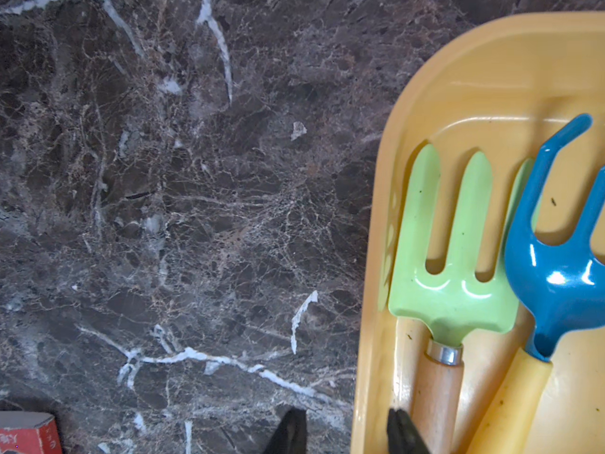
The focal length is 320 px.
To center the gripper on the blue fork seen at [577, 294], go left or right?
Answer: Going by the photo, right.
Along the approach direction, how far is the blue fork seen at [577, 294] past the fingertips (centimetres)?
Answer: About 7.2 centimetres along the axis.
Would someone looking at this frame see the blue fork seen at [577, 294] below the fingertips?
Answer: No.
